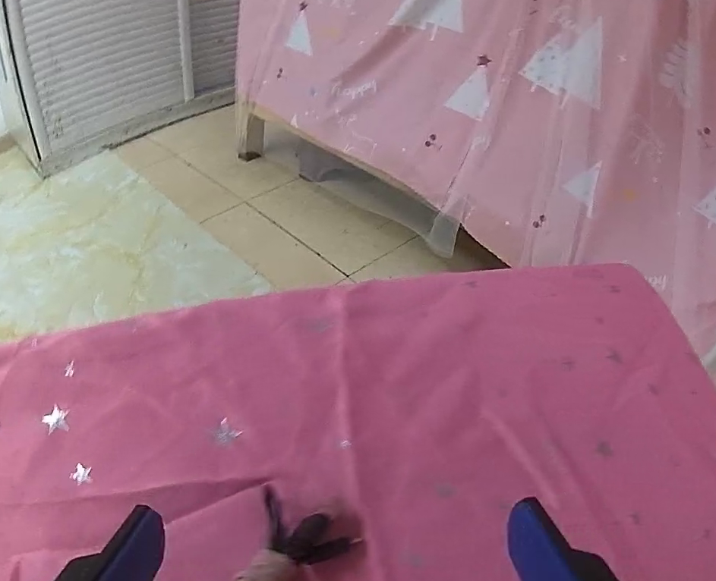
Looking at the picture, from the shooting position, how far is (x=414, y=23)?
109.0 cm

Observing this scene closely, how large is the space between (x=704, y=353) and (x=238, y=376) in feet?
3.451

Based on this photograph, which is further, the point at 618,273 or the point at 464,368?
the point at 618,273

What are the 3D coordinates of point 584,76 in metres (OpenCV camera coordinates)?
(0.504, -0.506, 0.890)

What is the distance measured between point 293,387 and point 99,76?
1.991 meters

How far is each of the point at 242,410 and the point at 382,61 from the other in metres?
1.227

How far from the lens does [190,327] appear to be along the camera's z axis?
0.215 m

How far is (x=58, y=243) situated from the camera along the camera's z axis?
1.347 m

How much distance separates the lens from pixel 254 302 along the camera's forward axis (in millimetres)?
230

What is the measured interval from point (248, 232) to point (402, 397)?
4.350ft

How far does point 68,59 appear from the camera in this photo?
1.440 m

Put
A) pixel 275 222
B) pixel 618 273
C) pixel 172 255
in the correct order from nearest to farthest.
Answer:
pixel 618 273 < pixel 172 255 < pixel 275 222

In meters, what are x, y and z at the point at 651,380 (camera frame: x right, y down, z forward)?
(0.174, 0.044, 0.233)

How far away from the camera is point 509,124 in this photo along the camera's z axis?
1.047m

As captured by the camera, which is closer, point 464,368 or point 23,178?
point 464,368

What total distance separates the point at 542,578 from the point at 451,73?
1.207m

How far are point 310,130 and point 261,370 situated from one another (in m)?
1.366

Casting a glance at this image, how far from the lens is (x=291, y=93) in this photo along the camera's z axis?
1428 millimetres

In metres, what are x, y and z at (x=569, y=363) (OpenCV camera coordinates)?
(0.115, 0.035, 0.231)

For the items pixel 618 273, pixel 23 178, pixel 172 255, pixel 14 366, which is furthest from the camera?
pixel 23 178

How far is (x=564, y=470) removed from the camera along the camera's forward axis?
0.186m

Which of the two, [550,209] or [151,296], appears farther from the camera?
[151,296]

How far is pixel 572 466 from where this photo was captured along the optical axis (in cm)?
18.8
